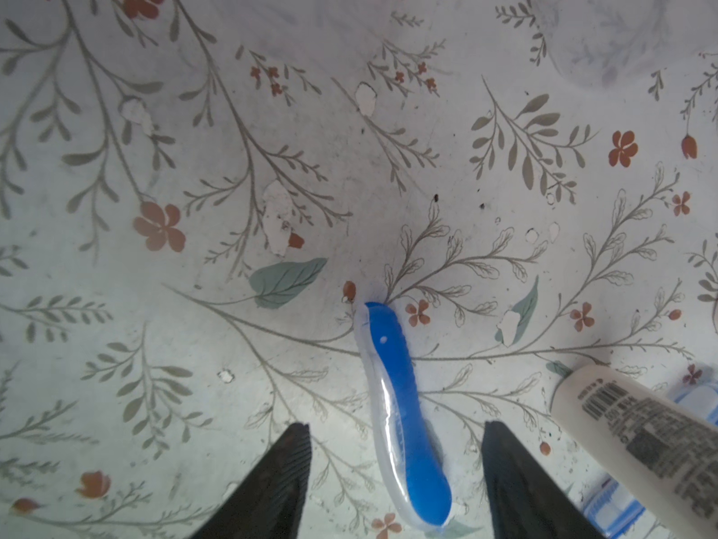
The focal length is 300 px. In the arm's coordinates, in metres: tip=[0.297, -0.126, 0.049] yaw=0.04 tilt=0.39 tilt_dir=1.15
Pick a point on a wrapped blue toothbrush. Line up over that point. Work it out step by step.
Wrapped blue toothbrush: at (403, 405)
Where the gripper would land: (389, 382)
Gap right in the image ≈ 0.006 m
Gap up in the image ≈ -0.011 m
Image right, in the arm's axes = (cos(yaw), sin(yaw)) = (cos(0.04), sin(0.04)) = (0.999, 0.040)
Image up, in the arm's axes = (-sin(yaw), cos(yaw)) = (-0.040, 0.999)
Move = gap right × image right + gap up × image up = 0.006 × (0.999, 0.040) + (-0.011) × (-0.040, 0.999) = (0.006, -0.011) m
Target = tip + move = (0.297, -0.126) + (0.006, -0.011) = (0.303, -0.137) m
Length of the move = √(0.006² + (-0.011)²) = 0.013 m
Lined up before moving (within 0.02 m)? 0.013 < 0.02, so yes
